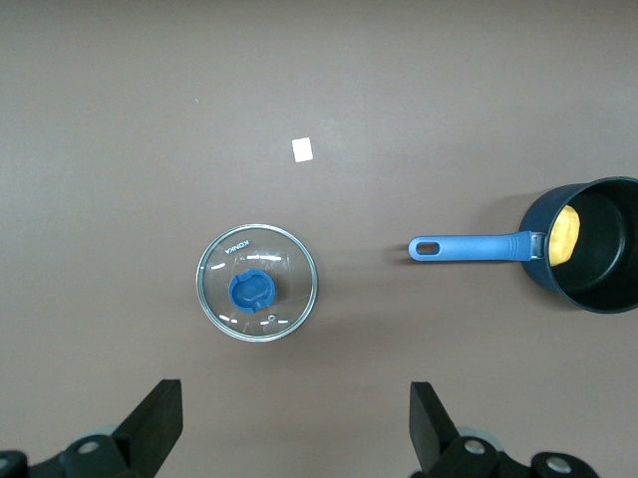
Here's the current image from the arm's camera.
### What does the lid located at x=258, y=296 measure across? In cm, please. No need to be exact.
17 cm.

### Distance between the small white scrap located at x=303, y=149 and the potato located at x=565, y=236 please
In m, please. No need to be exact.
0.37 m.

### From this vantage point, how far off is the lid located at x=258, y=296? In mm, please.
505 mm.

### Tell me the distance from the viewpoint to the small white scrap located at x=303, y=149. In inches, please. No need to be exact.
21 in.

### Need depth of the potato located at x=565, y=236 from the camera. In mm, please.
505 mm.

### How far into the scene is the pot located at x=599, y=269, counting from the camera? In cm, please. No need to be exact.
54 cm.

